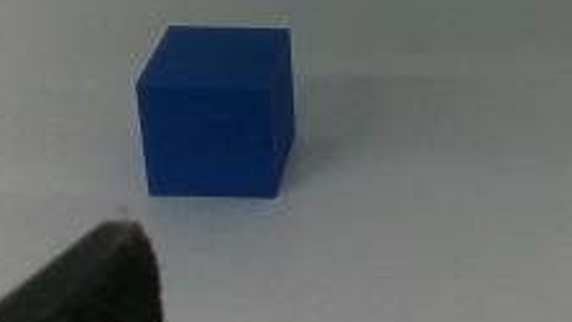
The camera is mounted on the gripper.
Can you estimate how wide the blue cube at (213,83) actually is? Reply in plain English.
Around 2.4 inches, I'd say.
